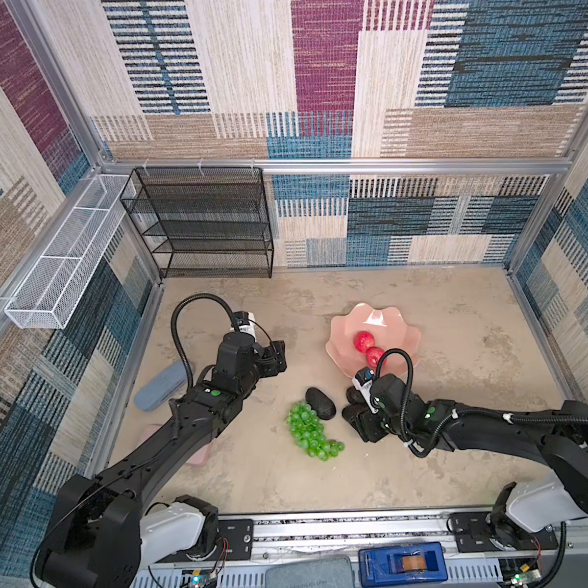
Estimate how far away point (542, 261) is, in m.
1.116
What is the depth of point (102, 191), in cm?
94.4
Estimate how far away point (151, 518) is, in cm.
55.0
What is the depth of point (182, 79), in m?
0.810
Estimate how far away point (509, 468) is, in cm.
83.7
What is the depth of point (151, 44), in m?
0.758
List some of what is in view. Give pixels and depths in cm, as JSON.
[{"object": "blue box on rail", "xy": [423, 562], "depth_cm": 67.3}, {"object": "grey pad on rail", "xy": [337, 572], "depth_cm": 68.8}, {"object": "white wire mesh basket", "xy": [45, 295], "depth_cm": 71.8}, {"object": "black wire mesh shelf", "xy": [199, 222], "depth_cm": 112.3}]
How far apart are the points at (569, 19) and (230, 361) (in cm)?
93.8
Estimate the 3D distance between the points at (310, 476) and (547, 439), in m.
0.513
